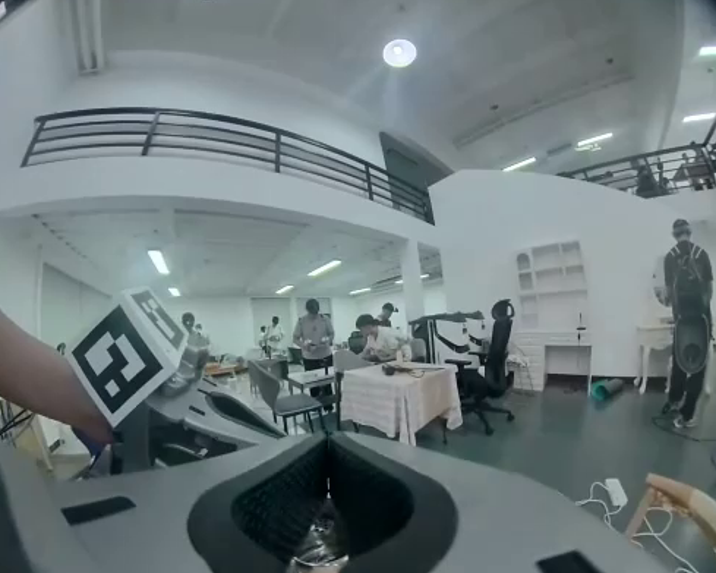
Depth of the surface at (x=261, y=227) from the viewer? Roughly is fine. Spell it out.
three hundred thirty-one centimetres
Would you say the surface at (x=295, y=305) or the surface at (x=485, y=208) is farther from the camera?
the surface at (x=295, y=305)
what depth is the surface at (x=286, y=219) at
Roughly is fine. Spell it out.
two hundred eighty-nine centimetres
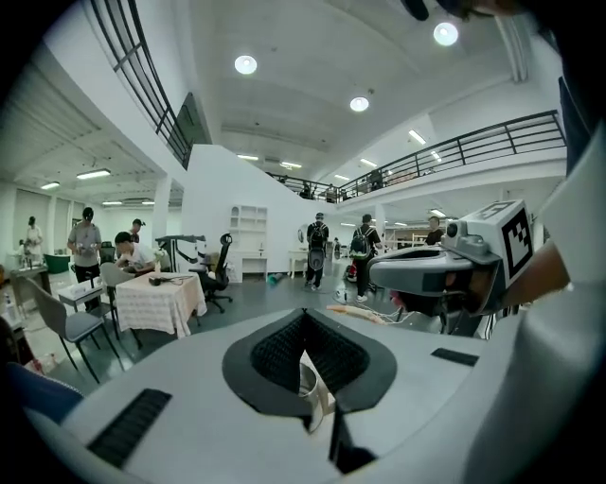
Depth of the surface at (x=381, y=219) from the viewer? Roughly is fine. Spell it out.
four hundred eighty-four centimetres
Would you say the surface at (x=350, y=174) or the surface at (x=361, y=121) is farther from the camera?
the surface at (x=350, y=174)
what depth is the surface at (x=190, y=131) at
Roughly is fine. Spell it out.
four hundred fifty-five centimetres
